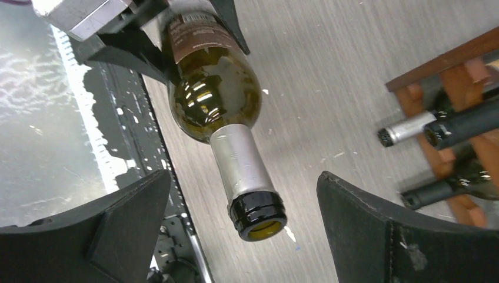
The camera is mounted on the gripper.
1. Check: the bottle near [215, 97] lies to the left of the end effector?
yes
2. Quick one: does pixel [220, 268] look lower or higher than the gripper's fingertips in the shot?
lower
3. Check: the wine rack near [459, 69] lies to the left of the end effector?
no
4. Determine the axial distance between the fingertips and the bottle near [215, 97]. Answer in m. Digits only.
0.053
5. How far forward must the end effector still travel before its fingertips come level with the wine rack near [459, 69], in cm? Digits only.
12.9
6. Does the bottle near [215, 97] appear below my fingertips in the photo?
no
